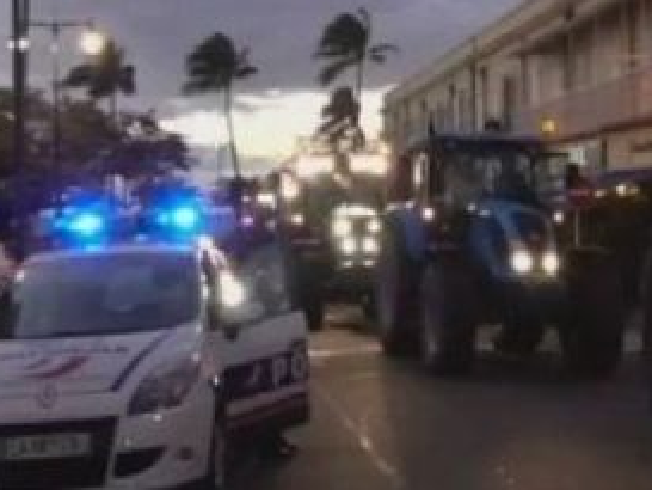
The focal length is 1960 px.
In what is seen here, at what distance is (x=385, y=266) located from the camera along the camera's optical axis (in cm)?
2327

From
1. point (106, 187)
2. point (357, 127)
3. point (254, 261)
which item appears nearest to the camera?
point (254, 261)

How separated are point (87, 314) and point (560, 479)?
3220mm

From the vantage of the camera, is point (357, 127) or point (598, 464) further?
point (357, 127)

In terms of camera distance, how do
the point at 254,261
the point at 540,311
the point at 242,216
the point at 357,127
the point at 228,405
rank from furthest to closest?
1. the point at 357,127
2. the point at 242,216
3. the point at 540,311
4. the point at 254,261
5. the point at 228,405

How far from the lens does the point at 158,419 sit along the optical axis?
36.6 ft

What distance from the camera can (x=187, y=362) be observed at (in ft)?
38.0

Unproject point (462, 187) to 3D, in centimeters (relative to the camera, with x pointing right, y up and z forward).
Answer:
(152, 64, 2191)

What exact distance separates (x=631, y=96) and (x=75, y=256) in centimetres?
2970

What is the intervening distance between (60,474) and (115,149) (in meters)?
54.4

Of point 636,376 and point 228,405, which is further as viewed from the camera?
point 636,376

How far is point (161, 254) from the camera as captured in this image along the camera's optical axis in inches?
519

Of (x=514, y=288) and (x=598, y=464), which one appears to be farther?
(x=514, y=288)

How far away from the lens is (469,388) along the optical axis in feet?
63.0

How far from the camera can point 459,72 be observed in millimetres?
65822

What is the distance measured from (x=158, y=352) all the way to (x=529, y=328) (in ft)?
35.8

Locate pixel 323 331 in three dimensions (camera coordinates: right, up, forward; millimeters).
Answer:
(-35, -1277, 29144)

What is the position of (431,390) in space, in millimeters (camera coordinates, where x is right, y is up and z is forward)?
(1024, -1420, 19100)

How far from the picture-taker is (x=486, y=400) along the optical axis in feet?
58.9

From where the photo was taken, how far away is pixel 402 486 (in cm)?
1259

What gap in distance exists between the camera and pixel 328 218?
3042 centimetres

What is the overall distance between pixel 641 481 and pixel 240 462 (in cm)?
304

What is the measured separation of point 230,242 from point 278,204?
28.1 feet
